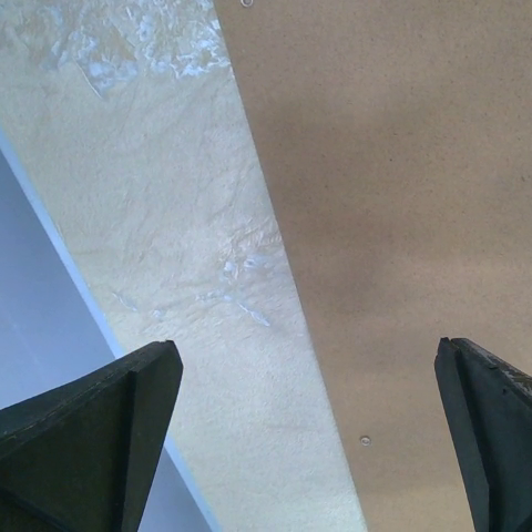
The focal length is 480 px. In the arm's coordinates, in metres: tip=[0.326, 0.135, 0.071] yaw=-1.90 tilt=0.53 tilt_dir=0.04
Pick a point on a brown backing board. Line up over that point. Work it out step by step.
Brown backing board: pixel (529, 154)
Going straight down, the gripper lands at: (343, 287)
Gap right in the picture ≈ 0.066 m
Gap up in the picture ≈ 0.056 m
Picture right, in the arm's axes = (cos(yaw), sin(yaw)) = (cos(-1.90), sin(-1.90)) = (-0.323, -0.946)
Picture up, in the arm's axes = (-sin(yaw), cos(yaw)) = (0.946, -0.323)
Move = gap right × picture right + gap up × picture up = 0.066 × (-0.323, -0.946) + 0.056 × (0.946, -0.323) = (0.032, -0.081) m
Target = tip + move = (0.326, 0.135) + (0.032, -0.081) = (0.358, 0.054) m
Distance to move = √(0.032² + (-0.081)²) = 0.087 m
Lined up before the move (within 0.02 m)? 0.087 ≥ 0.02, so no
